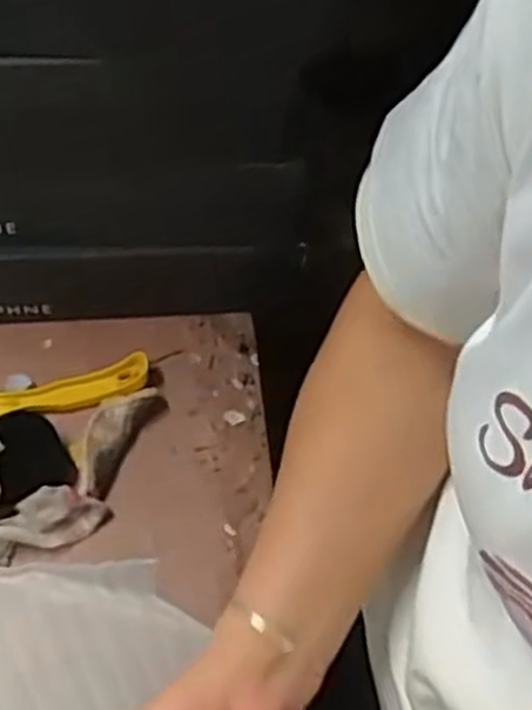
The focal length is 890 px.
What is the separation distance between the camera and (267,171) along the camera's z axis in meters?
0.610

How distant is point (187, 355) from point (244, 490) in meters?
0.126

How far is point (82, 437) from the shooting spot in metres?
0.677

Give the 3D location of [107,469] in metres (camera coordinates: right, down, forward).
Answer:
(-0.121, 0.086, 0.664)

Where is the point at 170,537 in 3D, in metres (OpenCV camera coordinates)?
(-0.072, 0.134, 0.656)

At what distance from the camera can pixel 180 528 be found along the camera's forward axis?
66.0cm

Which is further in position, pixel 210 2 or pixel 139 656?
pixel 139 656

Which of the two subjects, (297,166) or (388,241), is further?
(297,166)

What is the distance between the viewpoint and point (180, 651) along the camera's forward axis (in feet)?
1.681

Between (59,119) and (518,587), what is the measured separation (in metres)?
0.372

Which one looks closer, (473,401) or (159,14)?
(473,401)

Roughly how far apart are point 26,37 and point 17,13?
0.018 meters

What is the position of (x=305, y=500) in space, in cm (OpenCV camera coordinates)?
(1.9, 7.3, 45.7)

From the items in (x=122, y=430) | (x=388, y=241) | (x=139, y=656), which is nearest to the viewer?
(x=388, y=241)

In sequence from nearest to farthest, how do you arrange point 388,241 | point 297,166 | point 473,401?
point 473,401
point 388,241
point 297,166

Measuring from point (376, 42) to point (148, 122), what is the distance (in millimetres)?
144

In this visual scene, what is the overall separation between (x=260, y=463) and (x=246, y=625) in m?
0.248

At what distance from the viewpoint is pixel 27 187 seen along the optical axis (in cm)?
59.3

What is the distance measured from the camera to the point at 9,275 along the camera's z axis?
678mm

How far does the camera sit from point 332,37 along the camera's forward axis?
50.1 cm

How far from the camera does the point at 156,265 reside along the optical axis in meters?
0.689

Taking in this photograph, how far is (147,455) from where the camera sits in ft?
2.247

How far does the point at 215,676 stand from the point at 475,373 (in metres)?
0.216
